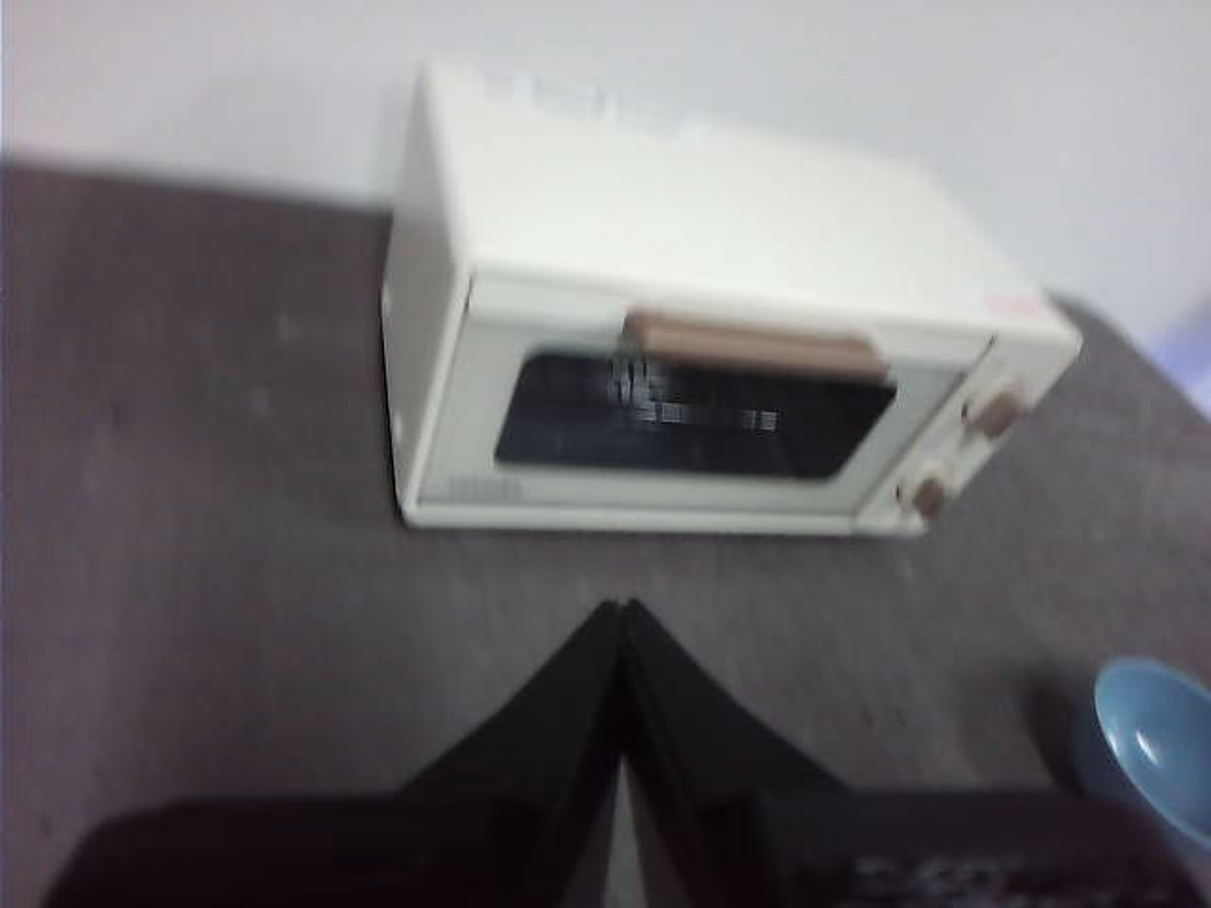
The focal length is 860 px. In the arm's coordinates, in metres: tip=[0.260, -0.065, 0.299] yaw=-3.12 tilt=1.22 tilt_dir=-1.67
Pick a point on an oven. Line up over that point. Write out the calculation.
Oven: at (701, 341)
Going straight down, the gripper lands: below the image
Error right in the image ≈ 0.070 m
Error up in the image ≈ 0.244 m
Image right, in the arm's axes = (cos(yaw), sin(yaw)) = (cos(-3.12), sin(-3.12)) = (-1.000, -0.022)
Image up, in the arm's axes = (-sin(yaw), cos(yaw)) = (0.022, -1.000)
Move = error right × image right + error up × image up = 0.070 × (-1.000, -0.022) + 0.244 × (0.022, -1.000) = (-0.065, -0.246) m
New position = tip + move = (0.260, -0.065) + (-0.065, -0.246) = (0.195, -0.311) m
Length of the move = √((-0.065)² + (-0.246)²) = 0.254 m
Lined up to begin with (within 0.02 m)? 0.254 ≥ 0.02, so no
